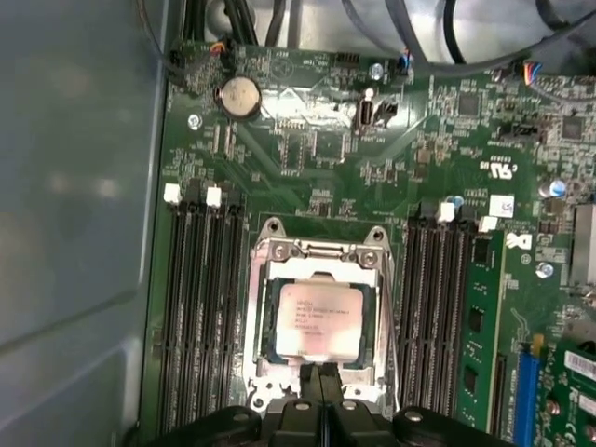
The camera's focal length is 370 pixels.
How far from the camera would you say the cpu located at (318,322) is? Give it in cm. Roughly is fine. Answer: 19 centimetres
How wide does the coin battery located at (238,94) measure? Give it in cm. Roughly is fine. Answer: 2 centimetres
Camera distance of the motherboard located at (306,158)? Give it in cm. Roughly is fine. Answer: 20 centimetres
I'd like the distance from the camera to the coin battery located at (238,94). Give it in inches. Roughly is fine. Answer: 8 inches
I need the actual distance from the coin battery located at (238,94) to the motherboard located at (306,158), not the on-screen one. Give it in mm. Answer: 48 millimetres
